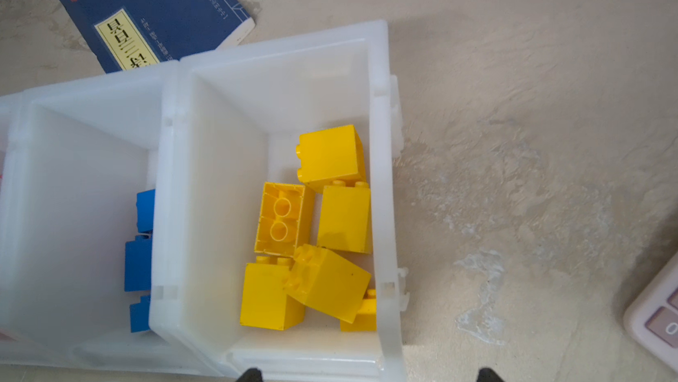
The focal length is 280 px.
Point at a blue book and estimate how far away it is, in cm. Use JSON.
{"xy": [141, 27], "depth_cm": 25.4}
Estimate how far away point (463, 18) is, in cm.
20.9
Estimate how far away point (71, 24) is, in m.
0.296
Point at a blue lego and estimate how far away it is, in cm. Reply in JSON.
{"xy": [138, 310], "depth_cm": 20.0}
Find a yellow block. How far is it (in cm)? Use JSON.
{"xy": [326, 283], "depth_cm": 16.3}
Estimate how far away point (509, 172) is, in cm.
19.1
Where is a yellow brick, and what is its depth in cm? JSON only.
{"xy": [329, 150], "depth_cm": 18.2}
